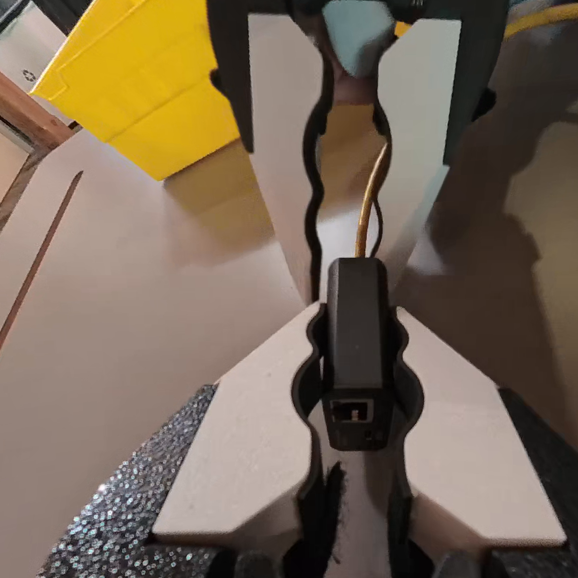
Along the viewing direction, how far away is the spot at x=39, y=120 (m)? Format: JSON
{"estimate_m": 3.404}

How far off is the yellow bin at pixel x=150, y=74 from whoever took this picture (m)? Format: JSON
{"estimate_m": 0.331}

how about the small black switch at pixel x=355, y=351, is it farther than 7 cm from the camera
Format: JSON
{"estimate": true}

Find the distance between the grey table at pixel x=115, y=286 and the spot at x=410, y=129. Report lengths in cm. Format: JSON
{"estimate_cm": 28.7}

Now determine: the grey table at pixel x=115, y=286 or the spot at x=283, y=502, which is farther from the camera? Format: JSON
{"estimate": "grey table at pixel x=115, y=286"}

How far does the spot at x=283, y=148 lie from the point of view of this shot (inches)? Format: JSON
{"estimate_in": 5.9}

